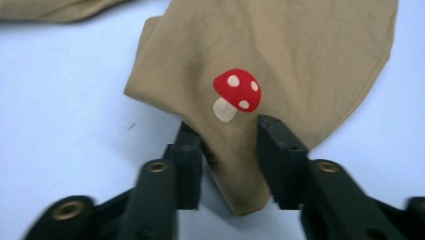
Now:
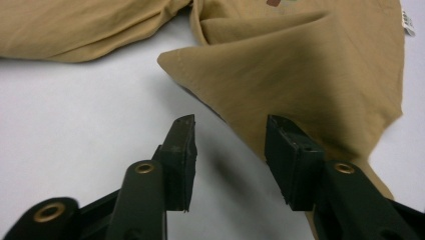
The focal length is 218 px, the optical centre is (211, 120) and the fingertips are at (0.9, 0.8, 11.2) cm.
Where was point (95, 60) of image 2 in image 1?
[85, 19]
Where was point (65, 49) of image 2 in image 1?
[55, 7]
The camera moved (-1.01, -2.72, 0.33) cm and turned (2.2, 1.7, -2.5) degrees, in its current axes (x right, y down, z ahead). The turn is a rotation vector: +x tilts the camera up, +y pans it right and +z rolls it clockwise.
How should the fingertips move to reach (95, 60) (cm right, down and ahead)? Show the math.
In image 1: (85, 19)
Lens distortion: small
Without the rotation = (85, 19) rotated by (-2.2, -1.7, 2.5) degrees = (83, 22)
Shift in y = 22 - 60 = -38 px
Pixels from centre = 22 - 120 = -98 px
Depth = (focal length × move down - pixels from centre × move ahead) / shift = (218 × (-2.72) - (-98) × 0.33) / (-38) = (-592.96 - (-32.34)) / (-38) = -560.62 / (-38) = 14.8 cm
Right of the camera = (x - centre x) × depth / focal length = (95 - 211) × 14.8 / 218 = -7.9 cm
Down from the camera = (y - centre y) × depth / focal length = (60 - 120) × 14.8 / 218 = -4.1 cm
From the fingertips = (right, down, depth) - fingertips = (-7.9, -4.1, 14.8) - (0.9, 0.8, 11.2) = (-8.8, -4.9, 3.6) cm
Between the fingers? no
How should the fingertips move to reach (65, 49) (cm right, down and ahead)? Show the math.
In image 1: (55, 7)
Lens distortion: small
Without the rotation = (55, 7) rotated by (-2.2, -1.7, 2.5) degrees = (53, 8)
Shift in y = 8 - 49 = -41 px
Pixels from centre = 8 - 120 = -112 px
Depth = (focal length × move down - pixels from centre × move ahead) / shift = (218 × (-2.72) - (-112) × 0.33) / (-41) = (-592.96 - (-36.96)) / (-41) = -556 / (-41) = 13.6 cm
Right of the camera = (x - centre x) × depth / focal length = (65 - 211) × 13.6 / 218 = -9.1 cm
Down from the camera = (y - centre y) × depth / focal length = (49 - 120) × 13.6 / 218 = -4.4 cm
From the fingertips = (right, down, depth) - fingertips = (-9.1, -4.4, 13.6) - (0.9, 0.8, 11.2) = (-10.0, -5.2, 2.4) cm
Between the fingers? no
